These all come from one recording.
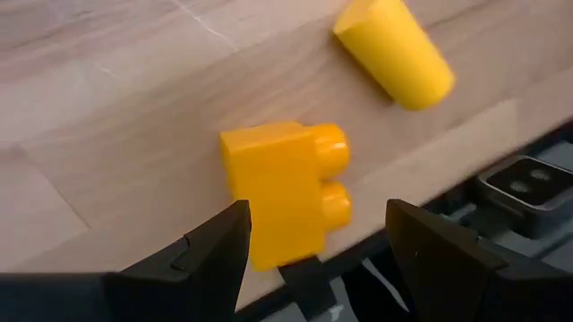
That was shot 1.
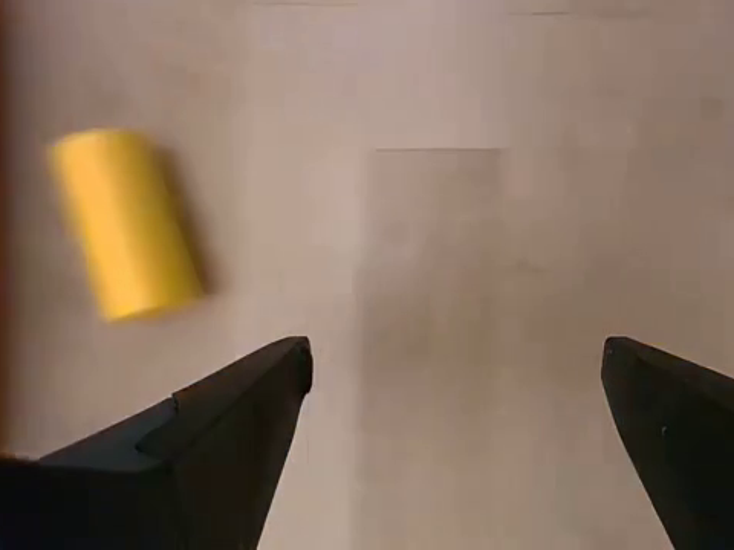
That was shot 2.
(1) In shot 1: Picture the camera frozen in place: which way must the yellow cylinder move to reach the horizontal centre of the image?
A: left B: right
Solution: A: left
